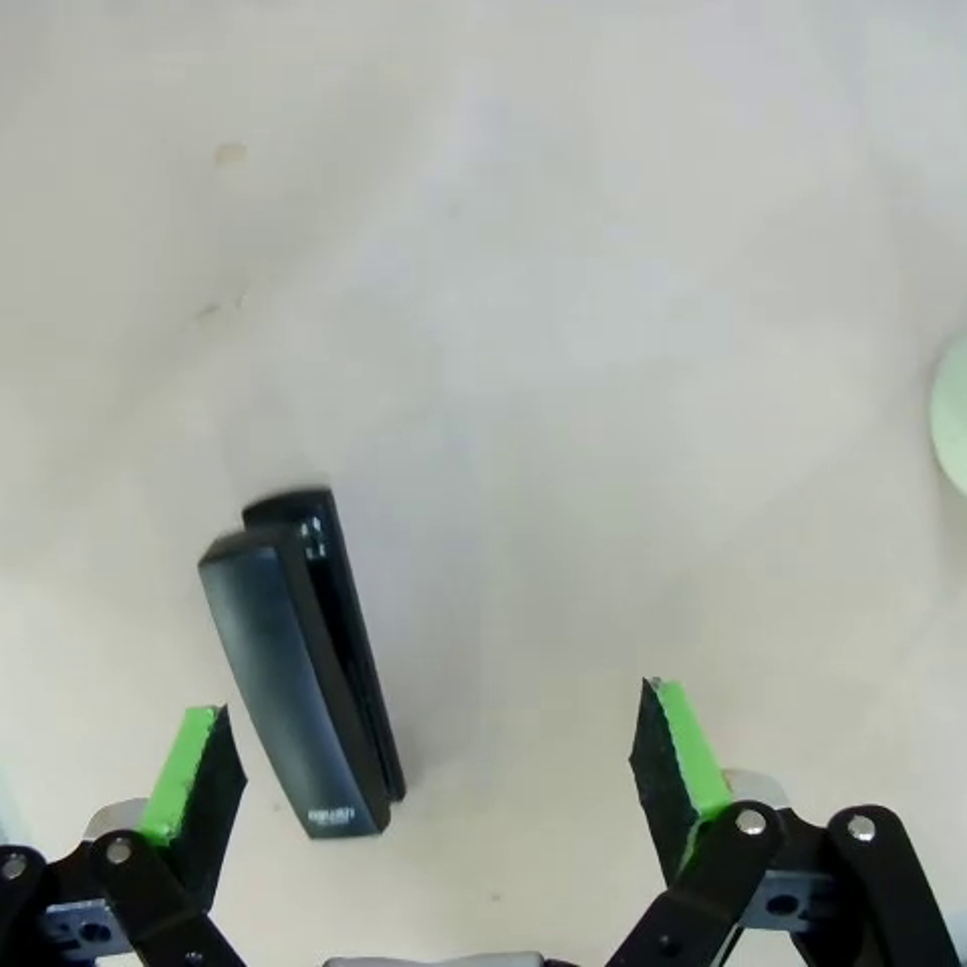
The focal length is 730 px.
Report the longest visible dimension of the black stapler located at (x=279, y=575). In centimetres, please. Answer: 12.1 centimetres
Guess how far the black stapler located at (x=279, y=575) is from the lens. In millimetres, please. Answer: 206 millimetres
